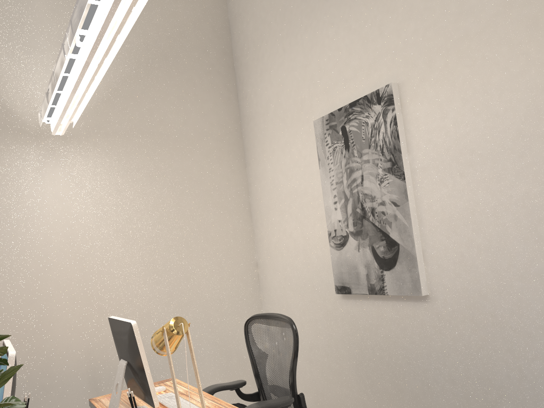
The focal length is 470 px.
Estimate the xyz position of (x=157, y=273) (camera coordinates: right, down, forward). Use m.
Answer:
(-0.88, 0.48, 3.62)

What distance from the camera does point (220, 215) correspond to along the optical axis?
3968mm

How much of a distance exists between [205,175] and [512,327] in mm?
2582

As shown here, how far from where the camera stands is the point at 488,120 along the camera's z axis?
86.4 inches

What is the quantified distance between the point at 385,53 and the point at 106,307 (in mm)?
2539

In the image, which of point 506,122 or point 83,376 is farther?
point 83,376

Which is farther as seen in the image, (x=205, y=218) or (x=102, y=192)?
(x=205, y=218)

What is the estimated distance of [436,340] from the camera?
252 centimetres

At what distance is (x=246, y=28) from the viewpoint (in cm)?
403

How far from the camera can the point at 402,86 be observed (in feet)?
8.58

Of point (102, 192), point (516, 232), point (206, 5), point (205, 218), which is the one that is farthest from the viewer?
point (206, 5)

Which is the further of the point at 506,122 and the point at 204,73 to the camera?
the point at 204,73

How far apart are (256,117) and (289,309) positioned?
1.61 metres

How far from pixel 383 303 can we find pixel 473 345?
1.99ft

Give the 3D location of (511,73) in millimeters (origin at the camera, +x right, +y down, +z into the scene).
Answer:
(1062, -614, 2091)

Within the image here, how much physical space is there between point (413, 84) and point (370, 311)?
4.50 ft

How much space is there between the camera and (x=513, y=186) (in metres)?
2.11

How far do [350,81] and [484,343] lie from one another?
170 centimetres

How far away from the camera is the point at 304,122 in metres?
3.41

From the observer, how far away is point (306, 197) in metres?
3.43

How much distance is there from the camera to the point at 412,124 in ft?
8.44

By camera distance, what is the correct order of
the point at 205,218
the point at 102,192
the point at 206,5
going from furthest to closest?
the point at 206,5, the point at 205,218, the point at 102,192

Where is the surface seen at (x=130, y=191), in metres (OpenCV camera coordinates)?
(-1.08, -0.15, 3.60)
